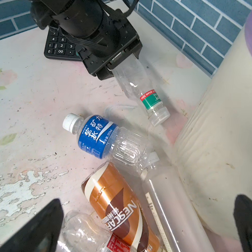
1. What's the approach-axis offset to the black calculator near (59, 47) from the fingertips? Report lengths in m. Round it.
about 0.38 m
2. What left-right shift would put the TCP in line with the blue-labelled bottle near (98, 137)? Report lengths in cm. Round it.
left by 8 cm
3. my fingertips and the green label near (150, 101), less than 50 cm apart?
yes
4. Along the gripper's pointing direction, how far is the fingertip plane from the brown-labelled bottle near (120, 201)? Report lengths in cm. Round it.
about 10 cm
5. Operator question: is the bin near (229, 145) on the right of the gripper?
yes
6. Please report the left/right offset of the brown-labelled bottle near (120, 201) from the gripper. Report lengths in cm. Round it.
left by 4 cm
